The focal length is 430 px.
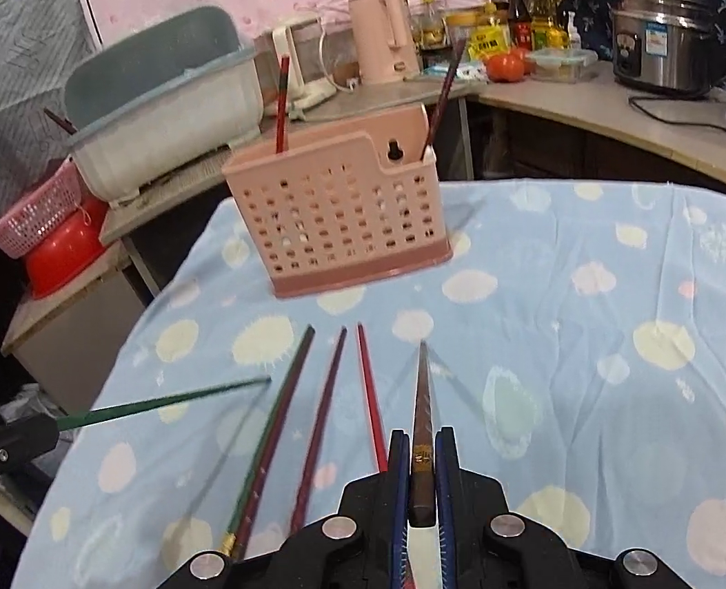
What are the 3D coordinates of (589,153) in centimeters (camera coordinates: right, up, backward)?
(43.9, 29.6, -73.8)

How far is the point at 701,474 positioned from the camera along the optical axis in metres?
0.176

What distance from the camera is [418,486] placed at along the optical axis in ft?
0.354

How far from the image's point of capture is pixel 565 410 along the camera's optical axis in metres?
0.248

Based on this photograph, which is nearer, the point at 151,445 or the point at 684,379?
the point at 684,379

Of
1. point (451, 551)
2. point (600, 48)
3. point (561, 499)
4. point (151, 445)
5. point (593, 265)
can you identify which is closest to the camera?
point (451, 551)

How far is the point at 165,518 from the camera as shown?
0.850 feet

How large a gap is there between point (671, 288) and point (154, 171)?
826 mm

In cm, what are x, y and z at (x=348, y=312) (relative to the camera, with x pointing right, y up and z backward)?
(-1.3, -1.6, -38.5)

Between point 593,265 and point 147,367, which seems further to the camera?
point 147,367

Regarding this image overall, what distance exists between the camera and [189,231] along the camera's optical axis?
30.09 inches

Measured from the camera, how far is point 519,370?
0.284 m

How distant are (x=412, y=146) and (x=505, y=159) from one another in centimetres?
71.2

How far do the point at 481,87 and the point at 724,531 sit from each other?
2.894 feet

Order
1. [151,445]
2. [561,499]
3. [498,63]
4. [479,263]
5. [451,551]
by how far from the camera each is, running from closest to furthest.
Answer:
1. [451,551]
2. [561,499]
3. [151,445]
4. [479,263]
5. [498,63]

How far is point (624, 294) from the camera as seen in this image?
0.306m

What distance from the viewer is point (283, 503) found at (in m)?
0.252

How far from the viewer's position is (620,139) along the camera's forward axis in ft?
1.830

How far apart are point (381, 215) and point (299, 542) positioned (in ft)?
1.089

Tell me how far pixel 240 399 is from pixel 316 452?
0.306 feet

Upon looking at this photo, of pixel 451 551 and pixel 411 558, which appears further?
pixel 411 558

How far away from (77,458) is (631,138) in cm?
82.3

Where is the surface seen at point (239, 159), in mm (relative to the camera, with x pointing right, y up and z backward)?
(-123, 133, -393)
